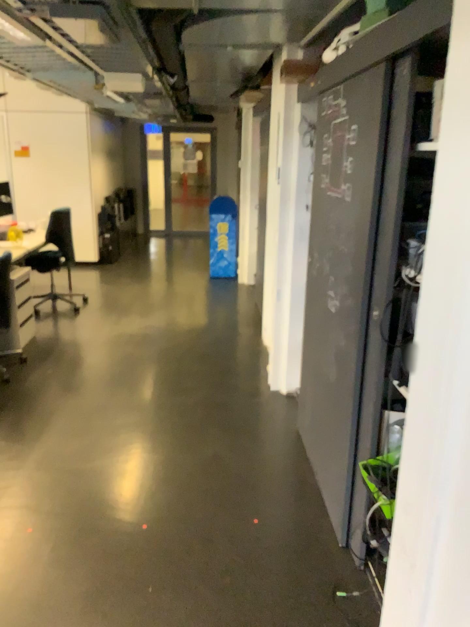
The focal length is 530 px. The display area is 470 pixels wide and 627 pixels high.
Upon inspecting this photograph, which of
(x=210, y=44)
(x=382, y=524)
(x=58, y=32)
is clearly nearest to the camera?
(x=382, y=524)

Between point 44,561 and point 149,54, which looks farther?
point 149,54

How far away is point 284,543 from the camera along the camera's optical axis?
2.23 metres

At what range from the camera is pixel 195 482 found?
2.64m

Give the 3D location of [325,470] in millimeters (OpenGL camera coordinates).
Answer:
(437, -781, -2518)

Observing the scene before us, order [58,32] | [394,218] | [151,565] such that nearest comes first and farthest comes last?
[394,218]
[151,565]
[58,32]

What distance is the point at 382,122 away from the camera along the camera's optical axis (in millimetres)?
1769

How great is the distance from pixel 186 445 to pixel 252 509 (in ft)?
2.16

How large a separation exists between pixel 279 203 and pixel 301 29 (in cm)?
107

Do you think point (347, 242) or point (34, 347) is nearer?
point (347, 242)

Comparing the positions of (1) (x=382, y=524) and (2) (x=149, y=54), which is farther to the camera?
(2) (x=149, y=54)

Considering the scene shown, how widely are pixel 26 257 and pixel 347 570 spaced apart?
367cm

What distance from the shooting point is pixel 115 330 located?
4.71 m

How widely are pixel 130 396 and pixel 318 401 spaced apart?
1.46 m

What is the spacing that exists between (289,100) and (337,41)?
34.7 inches

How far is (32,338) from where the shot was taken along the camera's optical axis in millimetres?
4461

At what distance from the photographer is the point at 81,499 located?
8.20 feet

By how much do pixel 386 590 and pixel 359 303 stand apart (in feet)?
3.12

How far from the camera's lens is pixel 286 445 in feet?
9.83

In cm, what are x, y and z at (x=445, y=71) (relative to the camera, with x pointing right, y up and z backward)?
(48, 53, -120)

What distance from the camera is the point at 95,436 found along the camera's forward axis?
306cm

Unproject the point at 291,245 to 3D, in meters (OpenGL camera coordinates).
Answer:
(0.36, 0.38, -3.27)

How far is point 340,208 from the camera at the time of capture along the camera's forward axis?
2.24 metres
